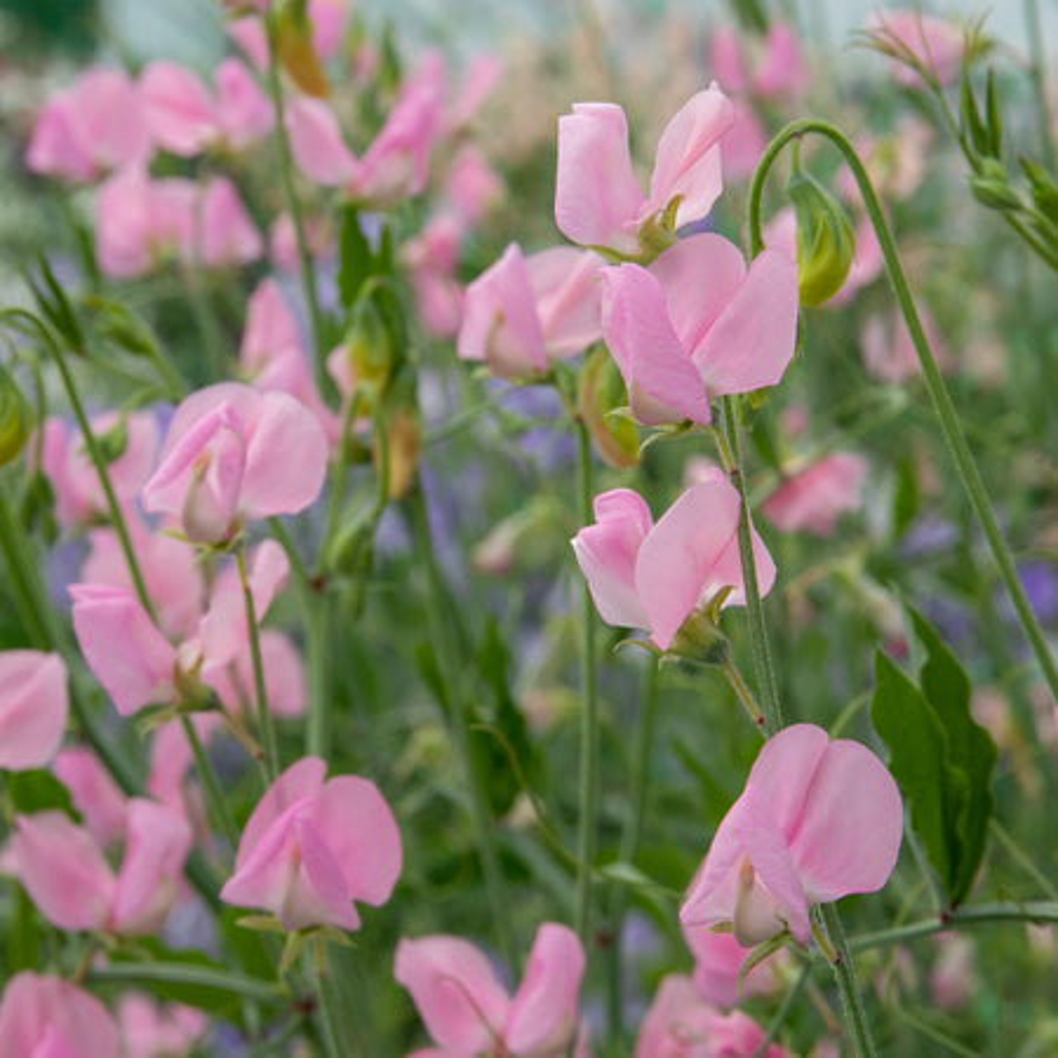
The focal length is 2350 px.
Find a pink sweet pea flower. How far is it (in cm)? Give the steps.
Location: (798, 838)
Edges: (711, 925), (875, 758)
Apparent size = sqrt((875 - 711)^2 + (925 - 758)^2) = 234 px
Physical size ≈ 3.9 cm
Depth = focal length * physical size / apparent size = 2350 * 3.9 / 234 = 39.2 cm
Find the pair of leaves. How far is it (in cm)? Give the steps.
Location: (936, 755)
Edges: (908, 612), (965, 896)
Apparent size = sqrt((965 - 908)^2 + (896 - 612)^2) = 290 px
Physical size ≈ 5.6 cm
Depth = focal length * physical size / apparent size = 2350 * 5.6 / 290 = 45.4 cm
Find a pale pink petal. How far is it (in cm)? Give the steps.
Location: (685, 556)
Edges: (652, 638), (720, 473)
Apparent size = sqrt((720 - 652)^2 + (638 - 473)^2) = 178 px
Physical size ≈ 3.0 cm
Depth = focal length * physical size / apparent size = 2350 * 3.0 / 178 = 39.6 cm
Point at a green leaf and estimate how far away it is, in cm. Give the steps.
Location: (960, 746)
Edges: (920, 614), (965, 896)
Apparent size = sqrt((965 - 920)^2 + (896 - 614)^2) = 286 px
Physical size ≈ 5.6 cm
Depth = focal length * physical size / apparent size = 2350 * 5.6 / 286 = 46.0 cm
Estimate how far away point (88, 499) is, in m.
0.597
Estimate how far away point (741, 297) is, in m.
0.393
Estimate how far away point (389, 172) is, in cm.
59.1
